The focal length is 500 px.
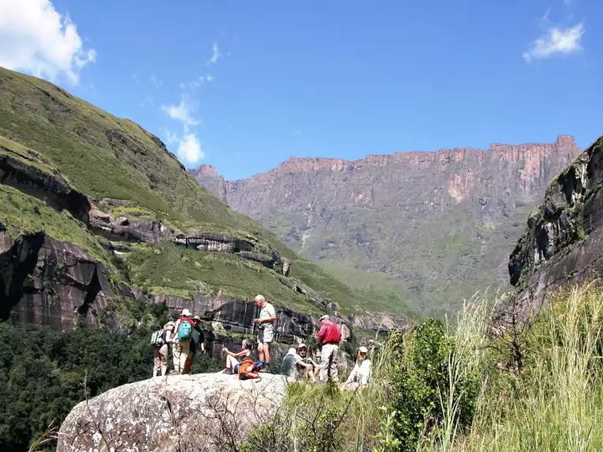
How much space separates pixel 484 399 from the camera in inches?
159

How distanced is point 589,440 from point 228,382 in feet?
19.1

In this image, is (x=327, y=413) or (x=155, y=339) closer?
(x=327, y=413)

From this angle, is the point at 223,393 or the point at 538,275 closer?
the point at 223,393

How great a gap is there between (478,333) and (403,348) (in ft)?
5.08

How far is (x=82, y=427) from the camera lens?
8.04 m

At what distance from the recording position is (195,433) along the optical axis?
20.5ft

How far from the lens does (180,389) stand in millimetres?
7694

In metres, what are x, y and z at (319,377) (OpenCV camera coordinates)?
(0.33, 2.83, 9.41)

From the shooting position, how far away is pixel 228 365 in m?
10.0

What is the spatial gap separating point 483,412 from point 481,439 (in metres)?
0.55

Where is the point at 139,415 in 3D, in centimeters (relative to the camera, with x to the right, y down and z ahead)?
(-246, 286, 761)

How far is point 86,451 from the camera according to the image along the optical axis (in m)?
7.76

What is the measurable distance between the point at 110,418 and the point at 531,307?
20.9 ft

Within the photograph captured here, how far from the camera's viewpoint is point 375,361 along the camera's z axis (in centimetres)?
694

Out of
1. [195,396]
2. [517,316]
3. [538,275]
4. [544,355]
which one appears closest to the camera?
[544,355]

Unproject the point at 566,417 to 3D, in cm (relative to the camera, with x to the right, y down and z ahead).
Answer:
(166, 120, 315)

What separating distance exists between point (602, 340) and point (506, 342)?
0.81 metres

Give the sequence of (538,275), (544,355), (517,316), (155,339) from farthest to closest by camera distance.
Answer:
(538,275)
(155,339)
(517,316)
(544,355)

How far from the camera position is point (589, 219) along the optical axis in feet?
150

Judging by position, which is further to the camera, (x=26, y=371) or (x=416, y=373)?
(x=26, y=371)

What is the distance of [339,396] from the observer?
6.17 meters

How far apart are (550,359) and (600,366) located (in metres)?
0.38
